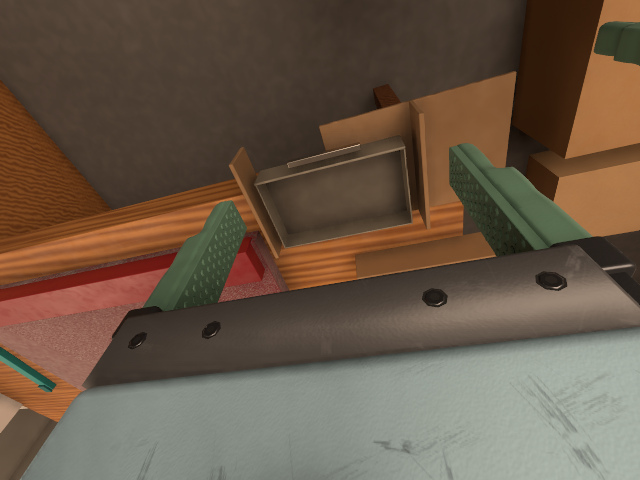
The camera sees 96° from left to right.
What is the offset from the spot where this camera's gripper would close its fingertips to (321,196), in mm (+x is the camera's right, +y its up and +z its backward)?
(-6, 64, -439)

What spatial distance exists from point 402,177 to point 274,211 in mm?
263

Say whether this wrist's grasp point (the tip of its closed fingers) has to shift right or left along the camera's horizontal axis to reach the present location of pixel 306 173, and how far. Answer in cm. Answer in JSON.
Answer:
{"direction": "left", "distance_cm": 3.5}

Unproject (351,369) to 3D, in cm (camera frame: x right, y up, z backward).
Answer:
(0.5, -2.3, -5.0)

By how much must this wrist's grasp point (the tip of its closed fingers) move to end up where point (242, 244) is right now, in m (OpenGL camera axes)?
(-0.178, -0.035, -0.483)

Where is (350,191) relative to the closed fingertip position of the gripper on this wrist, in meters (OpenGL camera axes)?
(0.052, 0.072, -0.430)

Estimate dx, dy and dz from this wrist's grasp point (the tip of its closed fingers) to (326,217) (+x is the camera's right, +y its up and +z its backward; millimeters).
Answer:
(5, 23, -471)

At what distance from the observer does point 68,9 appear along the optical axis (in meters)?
1.007

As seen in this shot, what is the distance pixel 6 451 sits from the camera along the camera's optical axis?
247.3 centimetres

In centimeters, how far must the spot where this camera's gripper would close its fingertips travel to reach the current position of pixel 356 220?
47.9

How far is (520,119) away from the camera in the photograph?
1116mm

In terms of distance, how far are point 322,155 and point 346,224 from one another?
179 mm

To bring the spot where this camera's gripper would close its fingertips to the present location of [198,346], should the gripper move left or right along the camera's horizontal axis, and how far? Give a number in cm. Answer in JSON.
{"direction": "left", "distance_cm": 3.6}

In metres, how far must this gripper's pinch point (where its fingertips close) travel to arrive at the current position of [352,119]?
0.400

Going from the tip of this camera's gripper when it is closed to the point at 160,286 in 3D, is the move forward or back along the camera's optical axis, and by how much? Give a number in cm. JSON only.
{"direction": "back", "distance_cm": 4.1}

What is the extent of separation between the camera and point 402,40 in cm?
102.5

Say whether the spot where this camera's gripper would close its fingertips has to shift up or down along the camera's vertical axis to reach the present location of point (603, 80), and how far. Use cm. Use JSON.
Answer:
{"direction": "up", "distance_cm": 40.3}

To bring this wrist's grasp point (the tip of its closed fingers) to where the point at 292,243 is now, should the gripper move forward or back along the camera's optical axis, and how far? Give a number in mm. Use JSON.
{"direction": "forward", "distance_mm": 475}

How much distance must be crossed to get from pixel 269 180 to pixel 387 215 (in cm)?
25.5

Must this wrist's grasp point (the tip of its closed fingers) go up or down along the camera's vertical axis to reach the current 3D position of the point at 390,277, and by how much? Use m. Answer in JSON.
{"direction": "down", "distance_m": 0.033}
